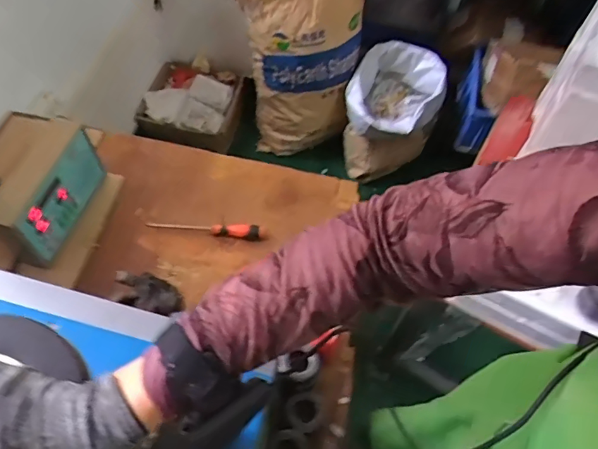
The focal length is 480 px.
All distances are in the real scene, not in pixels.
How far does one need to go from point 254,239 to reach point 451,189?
25.08 inches

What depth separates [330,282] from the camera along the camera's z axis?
32.8cm

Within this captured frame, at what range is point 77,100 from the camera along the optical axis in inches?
59.14

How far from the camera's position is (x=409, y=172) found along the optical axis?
5.901 ft

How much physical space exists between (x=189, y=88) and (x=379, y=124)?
26.84 inches

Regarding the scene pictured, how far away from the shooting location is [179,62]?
5.912 ft

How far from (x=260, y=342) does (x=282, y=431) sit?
17.29 inches

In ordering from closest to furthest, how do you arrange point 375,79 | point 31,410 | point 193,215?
point 31,410 < point 193,215 < point 375,79

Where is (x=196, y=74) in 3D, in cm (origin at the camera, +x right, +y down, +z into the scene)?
(-35.9, -52.8, 169.4)

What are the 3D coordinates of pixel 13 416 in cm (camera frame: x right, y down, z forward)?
(-17.4, 11.7, 29.3)

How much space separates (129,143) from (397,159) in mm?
978

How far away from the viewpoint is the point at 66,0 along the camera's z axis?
1.406 meters

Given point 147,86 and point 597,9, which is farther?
point 147,86

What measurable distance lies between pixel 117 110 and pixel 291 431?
1287 mm

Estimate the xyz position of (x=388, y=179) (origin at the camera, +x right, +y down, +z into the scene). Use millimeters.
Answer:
(330, -165, 1779)

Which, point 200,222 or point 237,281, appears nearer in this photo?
point 237,281

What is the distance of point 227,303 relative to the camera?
33.7 cm

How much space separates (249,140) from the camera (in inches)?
71.35

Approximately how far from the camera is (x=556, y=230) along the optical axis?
0.839 feet

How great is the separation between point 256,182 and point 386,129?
72.4cm

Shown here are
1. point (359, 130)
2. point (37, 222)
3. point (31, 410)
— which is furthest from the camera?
point (359, 130)

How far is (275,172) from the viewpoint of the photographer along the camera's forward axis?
3.222 feet

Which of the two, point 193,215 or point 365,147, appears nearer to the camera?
point 193,215
